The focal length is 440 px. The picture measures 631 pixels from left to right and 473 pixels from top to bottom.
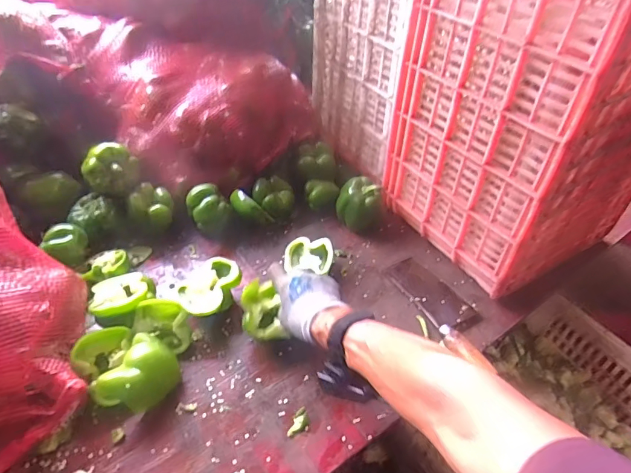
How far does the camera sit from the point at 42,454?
0.498 meters

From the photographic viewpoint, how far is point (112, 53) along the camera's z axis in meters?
0.899

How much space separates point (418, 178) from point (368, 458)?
1.760 feet

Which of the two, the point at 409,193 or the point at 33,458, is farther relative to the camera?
the point at 409,193

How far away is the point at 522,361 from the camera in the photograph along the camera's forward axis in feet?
2.597

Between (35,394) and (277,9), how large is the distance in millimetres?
780

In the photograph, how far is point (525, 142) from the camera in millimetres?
581

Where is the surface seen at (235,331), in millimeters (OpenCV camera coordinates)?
(-117, 139, 650)

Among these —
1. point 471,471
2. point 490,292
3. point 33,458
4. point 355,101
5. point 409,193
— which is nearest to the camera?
point 471,471

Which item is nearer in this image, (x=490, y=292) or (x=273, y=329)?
(x=273, y=329)

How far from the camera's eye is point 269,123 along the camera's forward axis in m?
0.831

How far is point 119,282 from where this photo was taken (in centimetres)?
63.3

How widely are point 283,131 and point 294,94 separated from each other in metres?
0.096

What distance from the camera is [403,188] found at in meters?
0.791

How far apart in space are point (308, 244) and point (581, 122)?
426mm

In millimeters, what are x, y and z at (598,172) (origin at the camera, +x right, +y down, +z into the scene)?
(411, -93, 625)

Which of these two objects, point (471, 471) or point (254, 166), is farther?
point (254, 166)

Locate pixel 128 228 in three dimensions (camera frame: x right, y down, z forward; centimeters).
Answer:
(-31.1, -1.3, 74.8)

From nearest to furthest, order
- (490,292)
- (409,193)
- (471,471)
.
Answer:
(471,471)
(490,292)
(409,193)

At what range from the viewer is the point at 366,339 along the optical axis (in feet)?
1.481

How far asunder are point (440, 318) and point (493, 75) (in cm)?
35.6

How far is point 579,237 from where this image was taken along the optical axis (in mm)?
735

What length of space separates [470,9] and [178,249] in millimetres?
574
